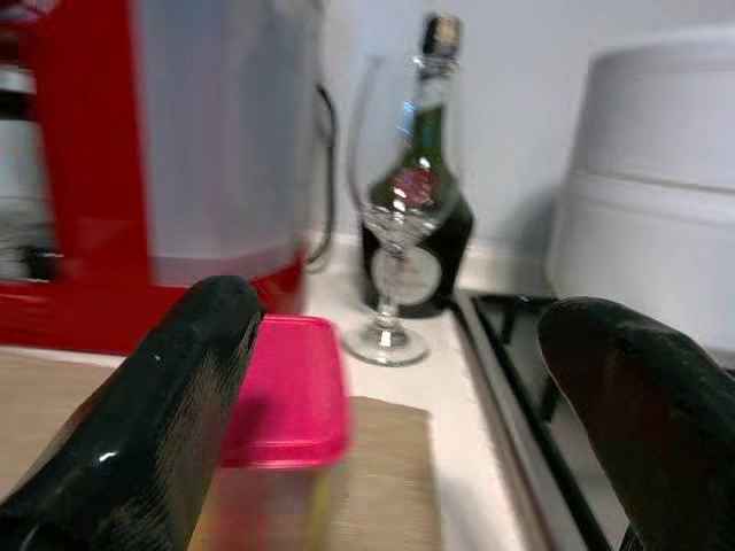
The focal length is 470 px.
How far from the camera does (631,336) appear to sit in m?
0.075

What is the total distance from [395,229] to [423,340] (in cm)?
9.1

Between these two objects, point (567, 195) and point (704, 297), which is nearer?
point (704, 297)

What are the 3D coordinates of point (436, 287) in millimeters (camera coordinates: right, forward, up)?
(60, 384, -15)

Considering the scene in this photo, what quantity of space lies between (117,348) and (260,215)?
0.121m

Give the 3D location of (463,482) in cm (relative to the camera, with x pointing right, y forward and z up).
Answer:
(4.5, 21.0, -9.7)

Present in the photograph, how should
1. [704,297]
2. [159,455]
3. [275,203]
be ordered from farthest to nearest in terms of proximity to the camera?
[275,203], [704,297], [159,455]

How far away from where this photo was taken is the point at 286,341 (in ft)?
0.640

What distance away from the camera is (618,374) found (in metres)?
0.076

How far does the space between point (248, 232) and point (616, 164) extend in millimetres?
222

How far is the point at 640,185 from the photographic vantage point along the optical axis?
253 mm

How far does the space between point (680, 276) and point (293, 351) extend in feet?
0.669

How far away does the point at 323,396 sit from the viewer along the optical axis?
162 millimetres

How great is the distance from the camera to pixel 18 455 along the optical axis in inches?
7.86

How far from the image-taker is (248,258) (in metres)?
0.293

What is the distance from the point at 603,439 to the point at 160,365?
7.4cm

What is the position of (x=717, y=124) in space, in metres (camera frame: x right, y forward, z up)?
(0.171, 0.224, 0.070)

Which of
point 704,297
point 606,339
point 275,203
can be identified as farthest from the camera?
point 275,203

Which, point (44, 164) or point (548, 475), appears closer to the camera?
point (548, 475)

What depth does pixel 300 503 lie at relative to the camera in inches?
5.93

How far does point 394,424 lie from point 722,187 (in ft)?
0.662

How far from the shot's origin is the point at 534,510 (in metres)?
0.192

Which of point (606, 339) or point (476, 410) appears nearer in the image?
point (606, 339)
